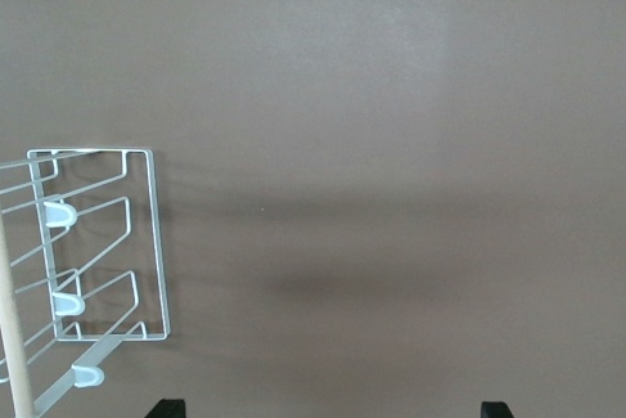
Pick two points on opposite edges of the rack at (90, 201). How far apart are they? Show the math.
True size ≈ 26.2 cm
Edge pixels: (53, 149), (64, 394)
Size in pixels = √((64 − 53)² + (394 − 149)²) = 245 px
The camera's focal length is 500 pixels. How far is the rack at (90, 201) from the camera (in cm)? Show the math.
Depth = focal length × true size / size in pixels = 500 × 26.2 / 245 = 53.5 cm
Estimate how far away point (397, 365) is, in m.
0.613
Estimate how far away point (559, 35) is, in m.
0.520
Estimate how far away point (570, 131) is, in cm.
54.5
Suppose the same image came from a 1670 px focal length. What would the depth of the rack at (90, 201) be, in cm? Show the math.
Depth = focal length × true size / size in pixels = 1670 × 26.2 / 245 = 178.6 cm
